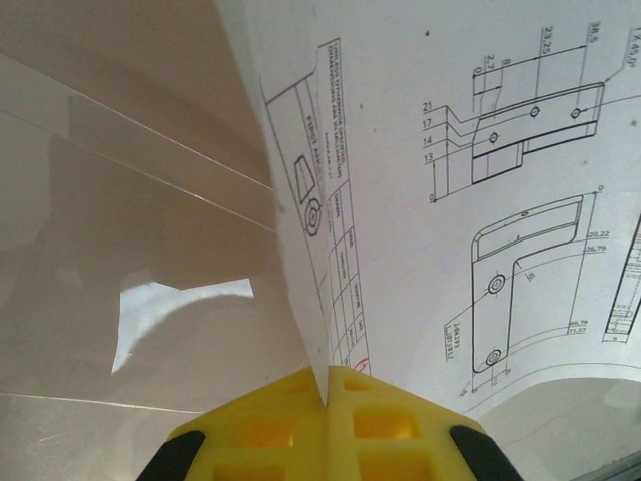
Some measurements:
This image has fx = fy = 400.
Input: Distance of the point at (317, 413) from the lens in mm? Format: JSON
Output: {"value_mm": 69}
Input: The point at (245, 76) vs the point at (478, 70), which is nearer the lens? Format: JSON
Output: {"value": "point at (245, 76)"}
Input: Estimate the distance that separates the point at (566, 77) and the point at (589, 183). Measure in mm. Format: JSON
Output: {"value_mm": 44}
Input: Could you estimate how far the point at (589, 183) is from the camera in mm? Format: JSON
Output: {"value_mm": 144}
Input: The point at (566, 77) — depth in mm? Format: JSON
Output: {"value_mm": 120}
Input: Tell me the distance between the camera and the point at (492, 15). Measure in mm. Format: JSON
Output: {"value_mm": 104}
